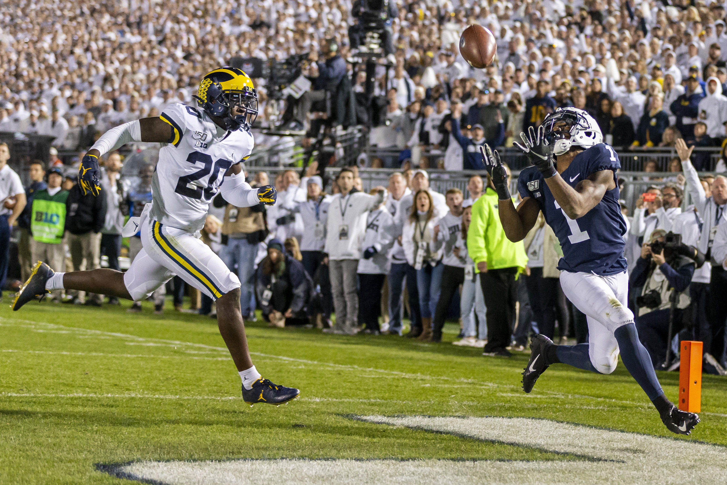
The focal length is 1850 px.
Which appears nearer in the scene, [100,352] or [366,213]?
[100,352]

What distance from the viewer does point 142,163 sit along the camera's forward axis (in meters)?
31.4

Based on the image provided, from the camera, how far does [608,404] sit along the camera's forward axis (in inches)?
503

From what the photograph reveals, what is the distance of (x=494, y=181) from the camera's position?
992 centimetres

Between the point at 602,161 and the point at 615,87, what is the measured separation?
1888 centimetres

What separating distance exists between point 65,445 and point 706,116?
1790 centimetres

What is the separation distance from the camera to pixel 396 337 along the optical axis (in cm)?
2237

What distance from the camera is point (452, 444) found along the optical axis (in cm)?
928

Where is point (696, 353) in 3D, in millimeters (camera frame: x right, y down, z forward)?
(1757, 585, 9758)

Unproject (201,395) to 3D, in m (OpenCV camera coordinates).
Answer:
(-1.06, 1.00, 12.12)

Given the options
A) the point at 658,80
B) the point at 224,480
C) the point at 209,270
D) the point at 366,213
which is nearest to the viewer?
the point at 224,480

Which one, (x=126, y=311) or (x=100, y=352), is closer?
(x=100, y=352)

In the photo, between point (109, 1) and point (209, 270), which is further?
point (109, 1)

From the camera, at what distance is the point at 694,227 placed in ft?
59.6

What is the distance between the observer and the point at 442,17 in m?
41.6

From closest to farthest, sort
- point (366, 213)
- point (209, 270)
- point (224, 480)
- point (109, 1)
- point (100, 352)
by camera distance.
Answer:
point (224, 480)
point (209, 270)
point (100, 352)
point (366, 213)
point (109, 1)

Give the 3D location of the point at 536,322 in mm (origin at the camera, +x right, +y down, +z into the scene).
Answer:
(2027, 931, 21594)

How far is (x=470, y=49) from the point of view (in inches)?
621

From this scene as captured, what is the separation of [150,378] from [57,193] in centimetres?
1415

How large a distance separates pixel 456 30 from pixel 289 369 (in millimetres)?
24318

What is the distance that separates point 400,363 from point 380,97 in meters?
15.4

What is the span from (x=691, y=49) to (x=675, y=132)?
4435 millimetres

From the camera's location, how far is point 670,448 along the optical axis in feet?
30.8
